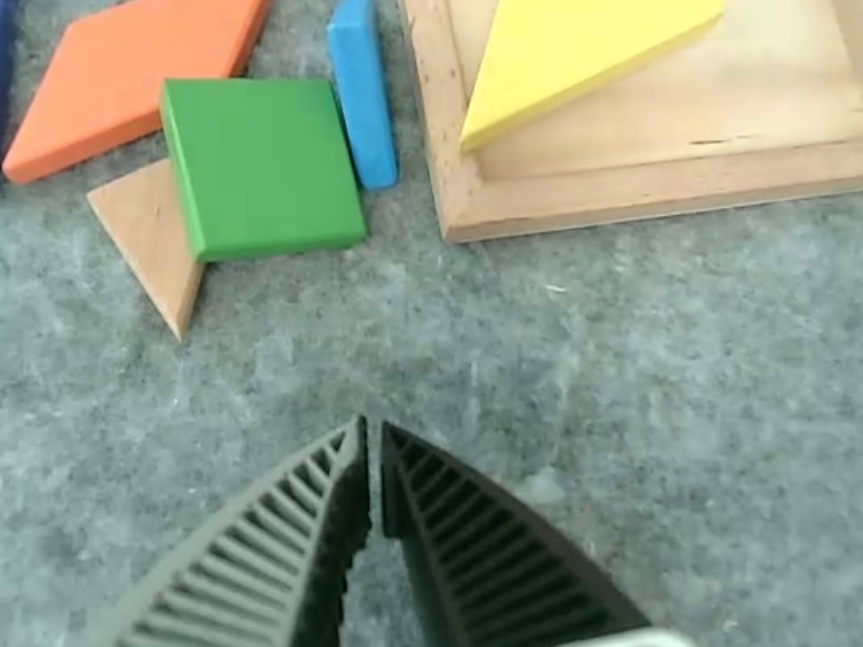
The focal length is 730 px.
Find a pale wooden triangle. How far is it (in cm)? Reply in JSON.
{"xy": [154, 242], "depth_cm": 15.3}
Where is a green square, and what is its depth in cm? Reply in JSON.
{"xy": [260, 166], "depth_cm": 15.2}
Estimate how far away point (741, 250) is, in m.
0.17
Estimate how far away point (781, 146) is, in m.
0.17
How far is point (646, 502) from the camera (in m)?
0.16
